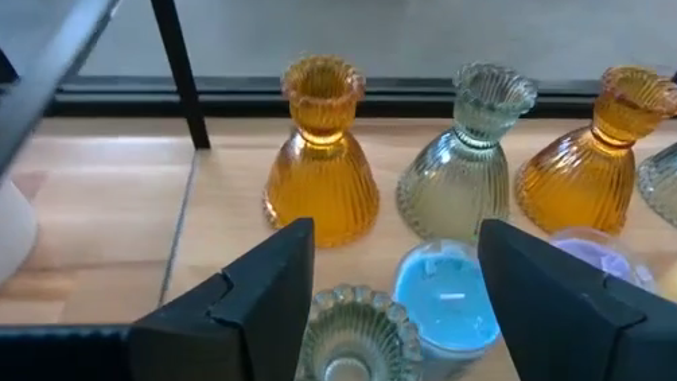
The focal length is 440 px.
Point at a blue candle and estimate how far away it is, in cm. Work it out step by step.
Pixel: (440, 290)
Edge pixels: (425, 244), (464, 369)
Apparent span = √((464 - 425)² + (369 - 244)²) = 131 px
Real span ≈ 5.5 cm
Distance = focal length × real span / apparent span = 440 × 5.5 / 131 = 18.5 cm
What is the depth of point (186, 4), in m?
1.781
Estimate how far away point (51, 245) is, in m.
0.267
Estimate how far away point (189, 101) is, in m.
0.278
